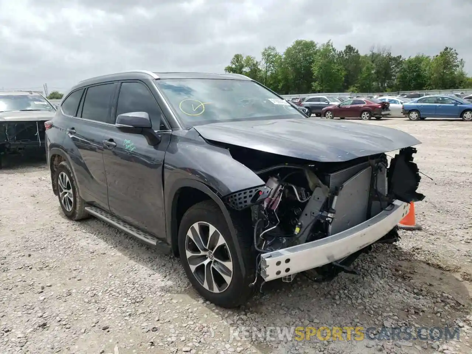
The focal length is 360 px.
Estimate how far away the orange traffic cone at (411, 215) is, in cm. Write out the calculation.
Endpoints: (412, 202), (412, 230)
Physical size ≈ 34.3 cm
Apparent size = 230 - 202 = 28 px
Depth = focal length * physical size / apparent size = 360 * 34.3 / 28 = 441.0 cm
